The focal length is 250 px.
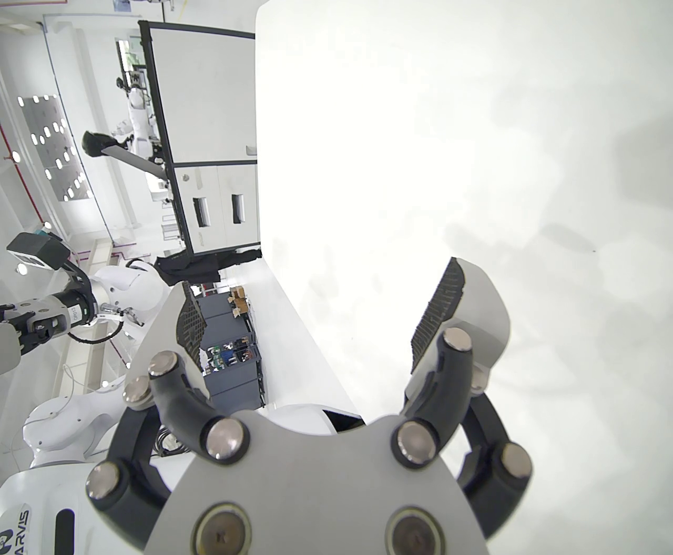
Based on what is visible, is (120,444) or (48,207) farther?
(48,207)

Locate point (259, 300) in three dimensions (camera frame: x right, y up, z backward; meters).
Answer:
(-1.150, -0.578, -4.356)

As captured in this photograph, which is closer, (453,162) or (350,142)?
(453,162)

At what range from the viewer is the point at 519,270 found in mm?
171

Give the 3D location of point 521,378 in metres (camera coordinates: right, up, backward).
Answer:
(0.151, -0.086, -0.182)

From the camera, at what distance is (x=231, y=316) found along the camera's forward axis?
5315 millimetres

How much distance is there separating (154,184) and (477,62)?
688.8cm

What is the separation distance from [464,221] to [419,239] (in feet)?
0.166

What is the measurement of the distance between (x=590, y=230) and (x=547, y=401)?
125mm

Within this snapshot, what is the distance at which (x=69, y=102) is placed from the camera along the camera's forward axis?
416.3 centimetres

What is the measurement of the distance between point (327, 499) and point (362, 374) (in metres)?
0.379

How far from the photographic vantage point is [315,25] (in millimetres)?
315

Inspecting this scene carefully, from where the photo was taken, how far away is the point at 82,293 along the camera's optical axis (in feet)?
1.170

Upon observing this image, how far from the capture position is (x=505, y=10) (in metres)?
0.140

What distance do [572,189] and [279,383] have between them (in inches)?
184.79

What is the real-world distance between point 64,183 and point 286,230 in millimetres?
7197

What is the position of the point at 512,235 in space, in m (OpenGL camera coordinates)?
(0.133, 0.023, -0.171)

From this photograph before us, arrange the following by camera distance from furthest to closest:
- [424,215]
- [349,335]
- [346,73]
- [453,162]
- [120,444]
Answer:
[349,335] > [346,73] > [424,215] > [453,162] > [120,444]

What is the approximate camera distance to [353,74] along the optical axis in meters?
0.277

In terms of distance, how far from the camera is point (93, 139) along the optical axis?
1630 mm

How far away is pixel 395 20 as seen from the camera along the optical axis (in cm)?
21.2

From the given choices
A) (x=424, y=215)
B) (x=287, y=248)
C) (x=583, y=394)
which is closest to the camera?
(x=583, y=394)

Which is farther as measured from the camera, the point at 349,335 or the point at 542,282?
the point at 349,335
